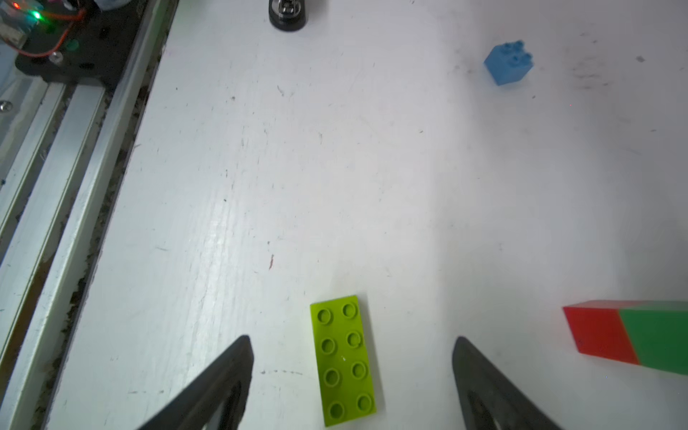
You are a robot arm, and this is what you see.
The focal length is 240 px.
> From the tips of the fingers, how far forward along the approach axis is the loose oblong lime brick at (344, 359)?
0.038 m.
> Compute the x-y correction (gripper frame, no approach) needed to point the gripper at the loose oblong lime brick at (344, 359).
Left by 0.002 m, down by 0.060 m.
